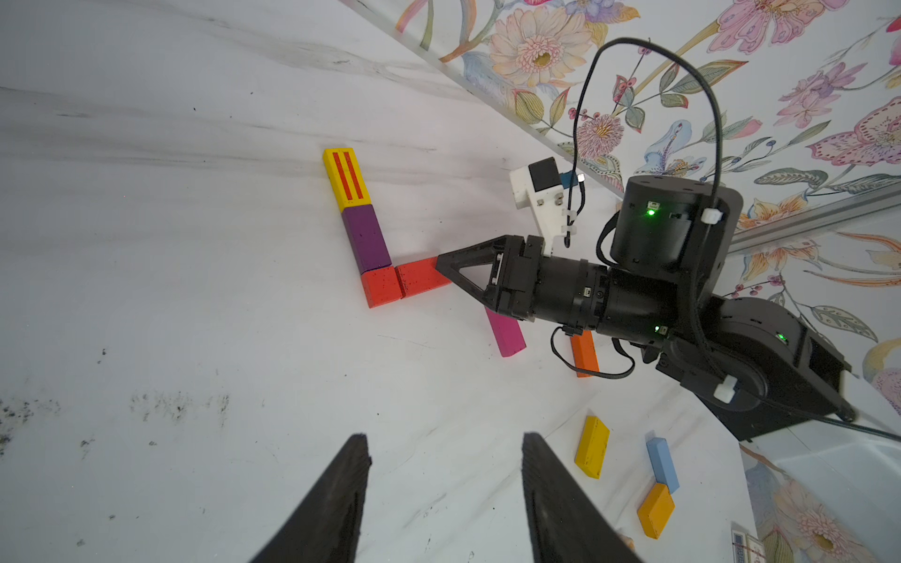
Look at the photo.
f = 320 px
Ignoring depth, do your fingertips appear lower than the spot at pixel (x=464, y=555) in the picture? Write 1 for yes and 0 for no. 0.
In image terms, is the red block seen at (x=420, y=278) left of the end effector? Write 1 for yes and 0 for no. 1
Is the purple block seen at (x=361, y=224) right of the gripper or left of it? Hmm, left.
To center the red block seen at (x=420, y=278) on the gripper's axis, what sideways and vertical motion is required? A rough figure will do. Move 26 mm to the left and 57 mm down.
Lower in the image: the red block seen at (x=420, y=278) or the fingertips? The fingertips are lower in the image.
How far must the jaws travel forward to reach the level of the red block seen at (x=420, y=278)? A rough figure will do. I'd say 217 mm.
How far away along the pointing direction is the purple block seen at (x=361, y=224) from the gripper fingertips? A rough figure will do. Estimated 223 mm.
